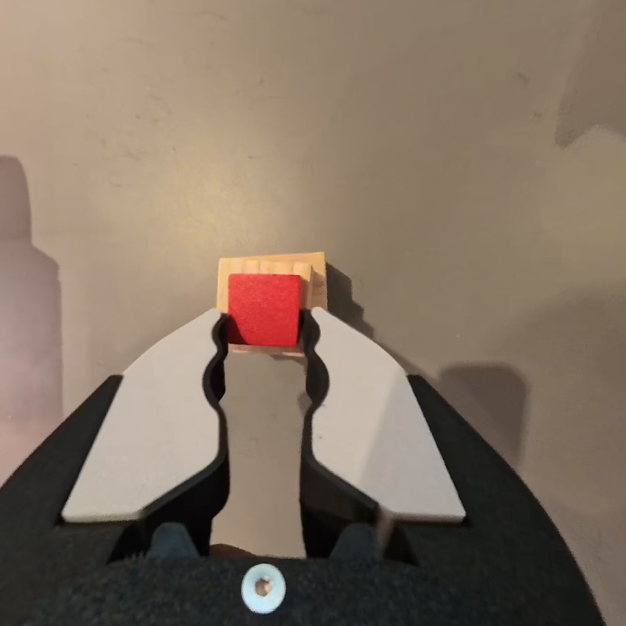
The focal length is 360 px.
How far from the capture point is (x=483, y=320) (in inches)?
9.19

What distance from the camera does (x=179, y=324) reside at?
0.24 meters

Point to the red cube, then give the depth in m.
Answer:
(262,312), 0.125 m

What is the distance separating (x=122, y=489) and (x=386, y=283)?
19.8 cm

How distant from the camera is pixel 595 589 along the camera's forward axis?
23.9 cm

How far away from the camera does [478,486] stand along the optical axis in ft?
0.23

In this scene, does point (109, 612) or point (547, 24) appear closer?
point (109, 612)

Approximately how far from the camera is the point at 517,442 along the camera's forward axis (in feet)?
0.78

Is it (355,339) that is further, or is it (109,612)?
(355,339)

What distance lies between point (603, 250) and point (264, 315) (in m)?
0.21

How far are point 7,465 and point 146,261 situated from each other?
202 millimetres

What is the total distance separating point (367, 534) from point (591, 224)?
24.0 cm

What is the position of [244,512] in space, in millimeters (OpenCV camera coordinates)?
(-51, 145, 244)

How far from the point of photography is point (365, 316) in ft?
0.77

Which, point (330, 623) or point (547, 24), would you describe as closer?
point (330, 623)

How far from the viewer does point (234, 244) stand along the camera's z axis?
9.26 inches

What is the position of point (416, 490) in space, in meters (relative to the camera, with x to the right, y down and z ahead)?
(0.018, 0.033, 0.066)

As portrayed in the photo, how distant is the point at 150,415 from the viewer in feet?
0.25
